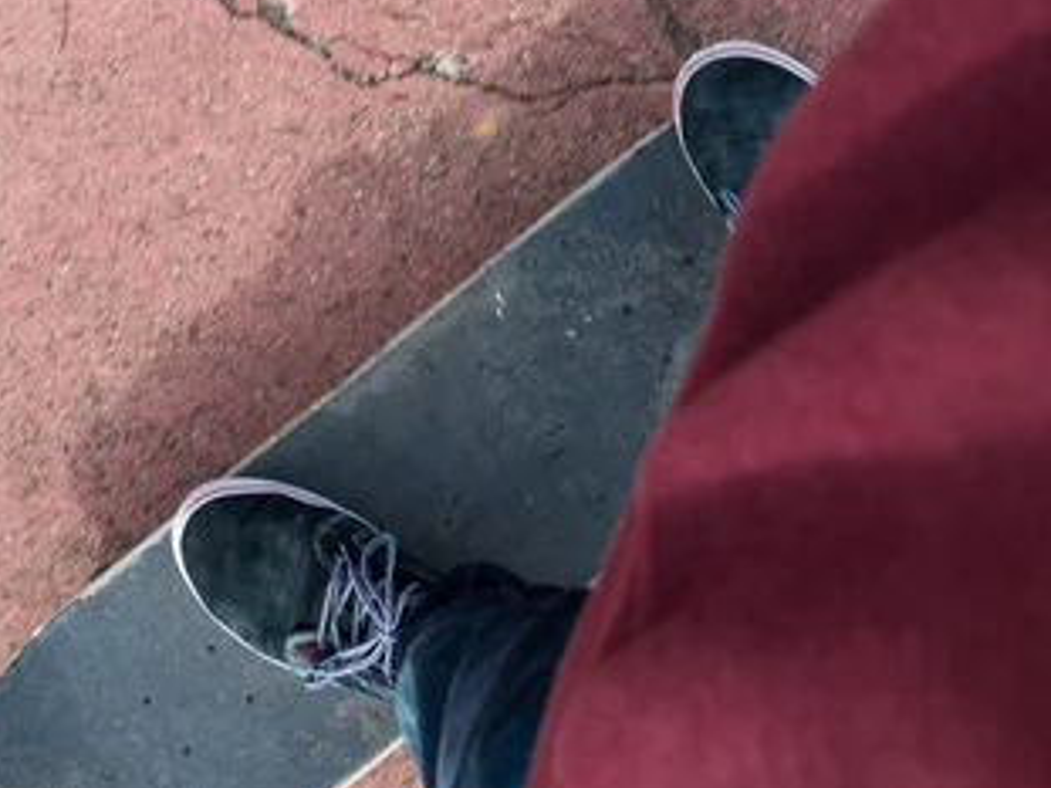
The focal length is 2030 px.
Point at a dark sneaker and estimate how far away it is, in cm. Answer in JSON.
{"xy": [299, 580], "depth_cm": 115.6}
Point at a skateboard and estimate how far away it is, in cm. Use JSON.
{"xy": [397, 448], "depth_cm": 119.9}
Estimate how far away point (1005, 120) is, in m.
0.73
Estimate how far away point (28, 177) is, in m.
1.20
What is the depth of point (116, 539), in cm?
120.8
